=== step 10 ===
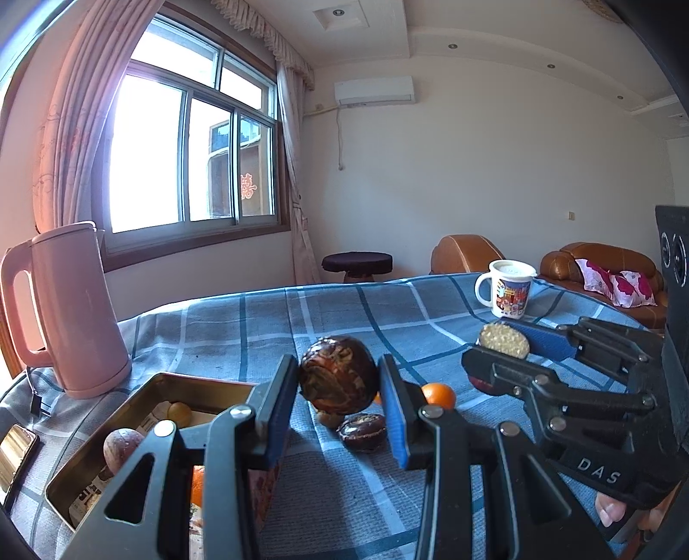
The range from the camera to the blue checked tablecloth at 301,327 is 16 inches.
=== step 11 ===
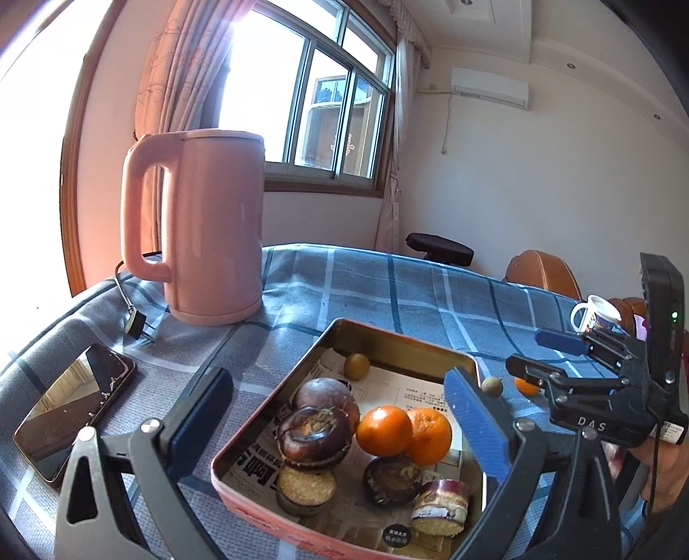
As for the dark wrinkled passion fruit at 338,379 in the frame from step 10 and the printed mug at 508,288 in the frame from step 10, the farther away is the printed mug.
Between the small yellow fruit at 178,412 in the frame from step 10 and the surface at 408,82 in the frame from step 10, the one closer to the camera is the small yellow fruit at 178,412 in the frame from step 10.
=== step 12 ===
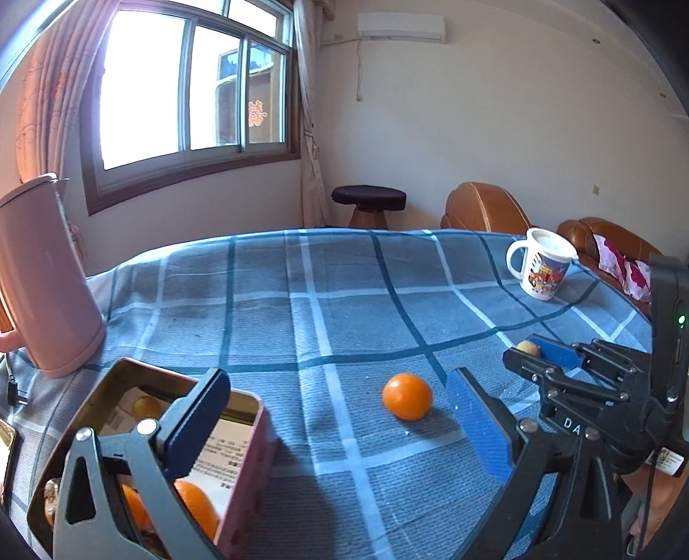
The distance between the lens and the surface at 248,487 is 4 inches.
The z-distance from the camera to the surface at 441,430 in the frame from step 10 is 3 inches.
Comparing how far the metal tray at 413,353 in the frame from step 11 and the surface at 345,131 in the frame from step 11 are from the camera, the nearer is the metal tray at 413,353 in the frame from step 11.
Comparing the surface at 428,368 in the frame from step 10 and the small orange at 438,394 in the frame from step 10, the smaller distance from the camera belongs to the small orange at 438,394 in the frame from step 10.
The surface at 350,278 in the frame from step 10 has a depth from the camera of 85 inches.
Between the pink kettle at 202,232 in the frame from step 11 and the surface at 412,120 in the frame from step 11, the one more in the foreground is the pink kettle at 202,232 in the frame from step 11.
